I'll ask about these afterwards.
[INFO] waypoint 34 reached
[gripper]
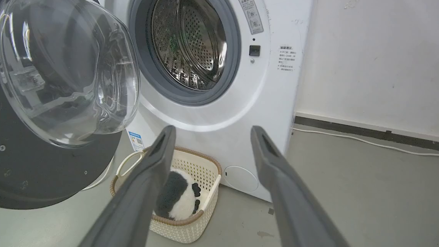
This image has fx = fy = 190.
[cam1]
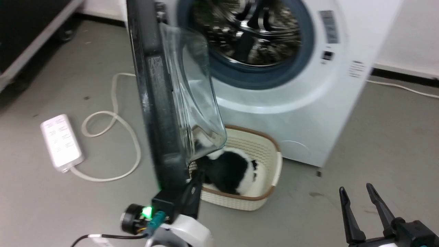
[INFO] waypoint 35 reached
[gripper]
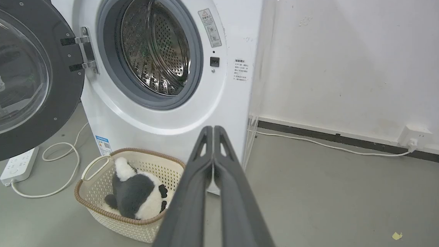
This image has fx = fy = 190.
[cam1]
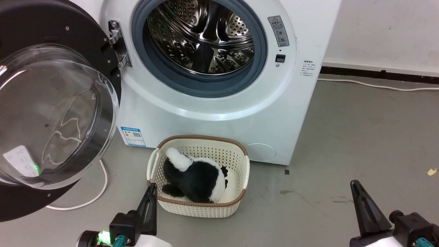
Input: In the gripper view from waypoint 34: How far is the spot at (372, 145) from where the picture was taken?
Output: I'd say 85.1 cm.
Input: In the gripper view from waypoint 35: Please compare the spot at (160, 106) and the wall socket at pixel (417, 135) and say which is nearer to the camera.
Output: The spot at (160, 106) is the nearer one.
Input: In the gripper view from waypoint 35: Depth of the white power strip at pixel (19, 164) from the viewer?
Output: Depth: 72.6 cm.
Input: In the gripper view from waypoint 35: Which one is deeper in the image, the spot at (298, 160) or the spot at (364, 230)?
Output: The spot at (298, 160), by depth.
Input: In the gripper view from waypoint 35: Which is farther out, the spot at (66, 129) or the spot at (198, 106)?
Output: The spot at (66, 129).
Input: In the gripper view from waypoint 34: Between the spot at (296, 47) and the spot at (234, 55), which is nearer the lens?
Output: That's the spot at (296, 47).
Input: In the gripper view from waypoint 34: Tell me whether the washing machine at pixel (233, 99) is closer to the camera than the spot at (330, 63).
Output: Yep.
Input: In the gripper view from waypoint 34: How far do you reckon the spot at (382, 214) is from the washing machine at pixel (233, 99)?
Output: Best guess: 58.5 cm.
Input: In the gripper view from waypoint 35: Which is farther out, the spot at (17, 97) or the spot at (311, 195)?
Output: The farther one is the spot at (311, 195).
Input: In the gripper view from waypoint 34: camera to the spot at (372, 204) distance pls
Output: Estimated at 61.7 cm.
